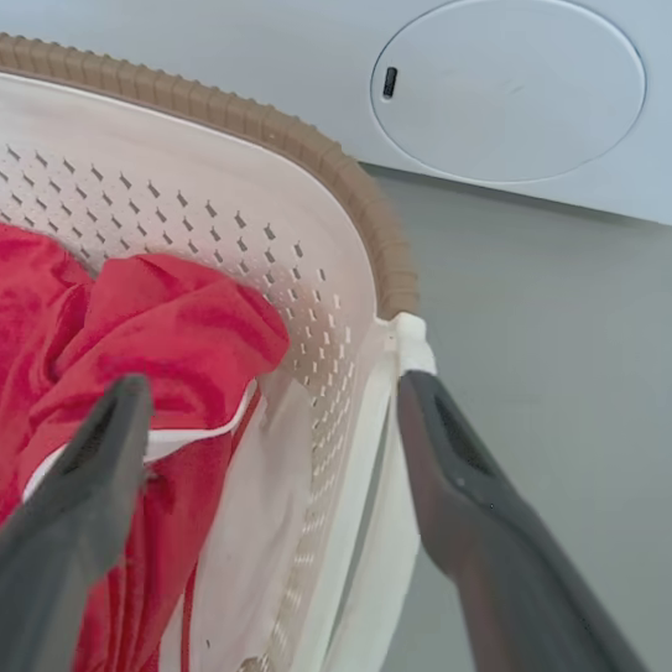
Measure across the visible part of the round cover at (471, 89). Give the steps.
Physical size: about 9.8 cm
Edges: (370, 94), (646, 81)
Size in the image = sqrt((646 - 370)^2 + (94 - 81)^2) = 276 px
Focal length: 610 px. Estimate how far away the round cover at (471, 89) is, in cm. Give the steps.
Distance from the camera = focal length * physical size / size in the image = 610 * 9.8 / 276 = 21.7 cm
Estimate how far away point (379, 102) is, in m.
0.25
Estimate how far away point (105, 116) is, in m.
0.20
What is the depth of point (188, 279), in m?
0.22
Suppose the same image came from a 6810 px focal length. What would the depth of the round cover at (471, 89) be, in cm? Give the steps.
Distance from the camera = focal length * physical size / size in the image = 6810 * 9.8 / 276 = 241.8 cm
